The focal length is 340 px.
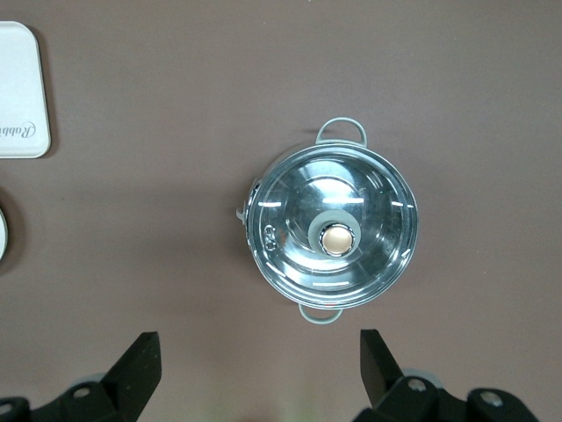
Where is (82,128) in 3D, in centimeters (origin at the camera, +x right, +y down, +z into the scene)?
(-35.3, -14.7, 59.4)

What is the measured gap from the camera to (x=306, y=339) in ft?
2.16

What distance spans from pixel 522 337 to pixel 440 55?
1.793 ft

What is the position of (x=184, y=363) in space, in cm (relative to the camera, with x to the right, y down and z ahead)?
(-19.6, 30.0, 67.2)

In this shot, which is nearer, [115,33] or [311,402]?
[115,33]

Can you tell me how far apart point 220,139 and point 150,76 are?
0.519 ft

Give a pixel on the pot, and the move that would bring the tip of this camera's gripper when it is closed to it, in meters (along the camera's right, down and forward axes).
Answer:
[332,233], offset (0.073, -0.033, 0.269)

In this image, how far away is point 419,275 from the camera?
631 millimetres

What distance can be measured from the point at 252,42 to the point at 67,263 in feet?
1.73

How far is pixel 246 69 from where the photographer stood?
0.57 meters

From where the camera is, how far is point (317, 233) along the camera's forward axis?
0.45 meters

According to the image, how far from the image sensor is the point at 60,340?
26.29 inches

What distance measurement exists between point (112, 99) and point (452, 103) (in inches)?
22.98

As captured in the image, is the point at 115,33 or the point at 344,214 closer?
the point at 344,214

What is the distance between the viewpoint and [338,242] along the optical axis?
43.1 centimetres

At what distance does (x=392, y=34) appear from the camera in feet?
1.83

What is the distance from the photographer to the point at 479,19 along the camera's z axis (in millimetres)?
551

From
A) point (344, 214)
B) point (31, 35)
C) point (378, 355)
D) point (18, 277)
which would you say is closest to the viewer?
point (378, 355)
